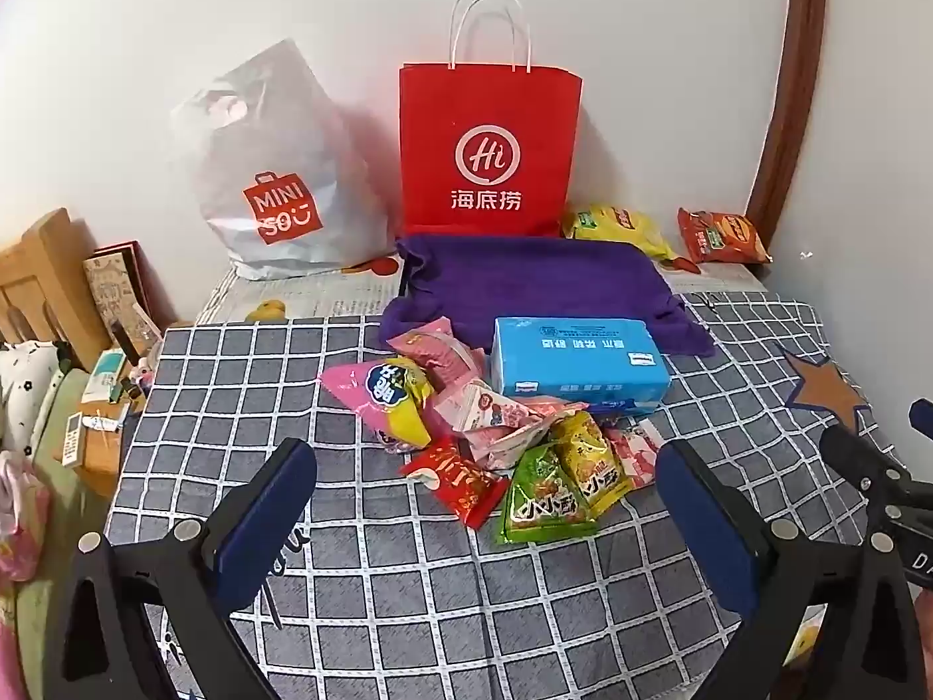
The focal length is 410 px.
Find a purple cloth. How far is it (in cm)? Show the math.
Location: (469, 279)
Edge pixels: (401, 290), (678, 299)
Apparent span = √((678 − 401)² + (299 − 290)²) = 277 px
Actual span ≈ 34.6 cm
Distance = focal length × actual span ÷ apparent span = 410 × 34.6 ÷ 277 = 51.2 cm
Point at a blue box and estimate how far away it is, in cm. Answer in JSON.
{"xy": [610, 366], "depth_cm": 34.8}
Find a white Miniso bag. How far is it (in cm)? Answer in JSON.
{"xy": [278, 177], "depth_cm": 42.9}
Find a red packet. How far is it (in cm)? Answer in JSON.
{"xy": [466, 489], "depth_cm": 28.8}
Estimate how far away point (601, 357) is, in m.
0.355
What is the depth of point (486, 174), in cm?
51.9
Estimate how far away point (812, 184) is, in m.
0.553
